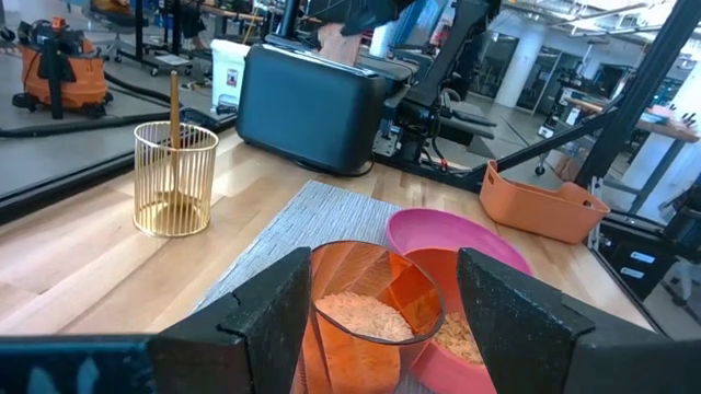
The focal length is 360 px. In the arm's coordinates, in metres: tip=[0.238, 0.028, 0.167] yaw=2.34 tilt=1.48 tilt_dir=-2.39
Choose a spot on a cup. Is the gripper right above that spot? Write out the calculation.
Cup: pixel (372, 312)
Spot straight below the gripper: below the image
Gap right in the image ≈ 0.030 m
Gap up in the image ≈ 0.097 m
Image right, in the arm's axes = (cos(yaw), sin(yaw)) = (cos(2.34), sin(2.34)) = (-0.696, 0.718)
Image up, in the arm's axes = (-sin(yaw), cos(yaw)) = (-0.718, -0.696)
Move = gap right * image right + gap up * image up = 0.030 * (-0.696, 0.718) + 0.097 * (-0.718, -0.696) = (-0.091, -0.046) m
Target = tip + move = (0.238, 0.028) + (-0.091, -0.046) = (0.147, -0.018) m
Length of the move = sqrt((-0.091)^2 + (-0.046)^2) = 0.102 m
Lined up (within 0.02 m)? 0.102 >= 0.02, so no
